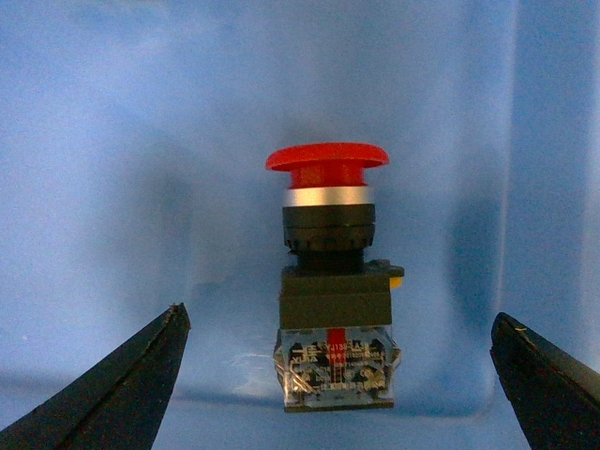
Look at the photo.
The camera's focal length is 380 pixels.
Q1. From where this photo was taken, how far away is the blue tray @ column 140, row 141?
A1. 14.0 centimeters, roughly.

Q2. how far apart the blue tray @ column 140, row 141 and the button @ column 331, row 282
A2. About 9.1 centimeters apart.

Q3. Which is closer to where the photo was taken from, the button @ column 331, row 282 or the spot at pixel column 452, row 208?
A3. The button @ column 331, row 282 sits closer.

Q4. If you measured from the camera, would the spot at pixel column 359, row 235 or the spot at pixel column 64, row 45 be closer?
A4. Should be the spot at pixel column 359, row 235.

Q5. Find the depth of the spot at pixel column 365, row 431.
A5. Roughly 13.4 centimeters from the viewpoint.

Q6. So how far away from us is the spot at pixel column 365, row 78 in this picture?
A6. 14.3 centimeters or so.

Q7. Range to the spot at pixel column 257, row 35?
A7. Looks like 14.2 centimeters.

